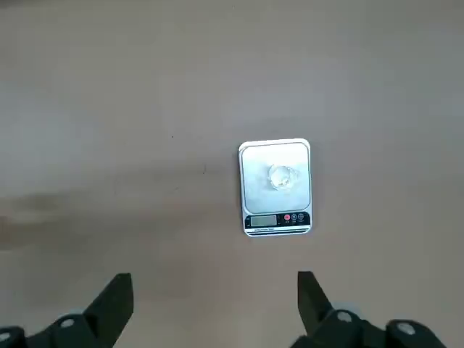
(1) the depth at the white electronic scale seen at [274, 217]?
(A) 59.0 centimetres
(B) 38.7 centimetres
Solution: A
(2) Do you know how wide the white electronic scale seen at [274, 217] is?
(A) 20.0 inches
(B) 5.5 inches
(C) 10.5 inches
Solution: B
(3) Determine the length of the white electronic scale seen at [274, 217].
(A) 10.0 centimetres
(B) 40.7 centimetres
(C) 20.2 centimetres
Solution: C
